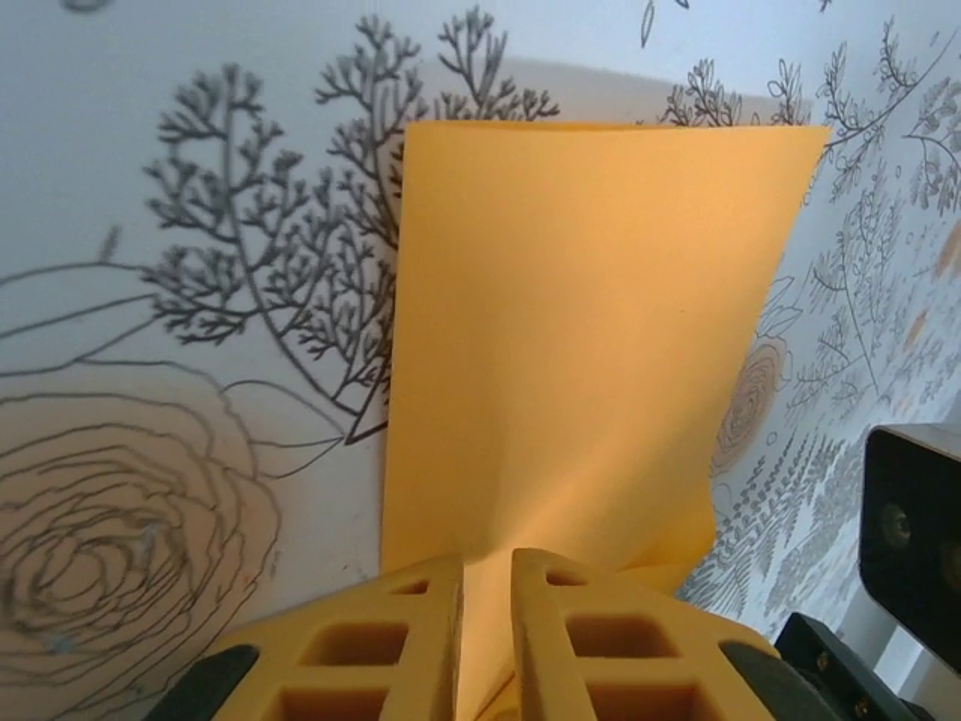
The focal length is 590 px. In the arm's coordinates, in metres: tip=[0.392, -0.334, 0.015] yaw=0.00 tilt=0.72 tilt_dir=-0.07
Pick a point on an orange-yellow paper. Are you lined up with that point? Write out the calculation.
Orange-yellow paper: pixel (589, 266)
Spot straight below the gripper: (474, 570)
Error right in the picture ≈ 0.021 m
Error up in the picture ≈ 0.047 m
Picture right, in the arm's axes = (cos(yaw), sin(yaw)) = (cos(0.00), sin(0.00)) = (1.000, 0.000)
Picture up, in the arm's axes = (-sin(yaw), cos(yaw)) = (0.000, 1.000)
Move = error right × picture right + error up × picture up = 0.021 × (1.000, 0.000) + 0.047 × (0.000, 1.000) = (0.021, 0.047) m
Goal = tip + move = (0.392, -0.334) + (0.021, 0.047) = (0.413, -0.287) m
Distance to move = √(0.021² + 0.047²) = 0.051 m
Lined up (within 0.02 m)? 0.051 ≥ 0.02, so no
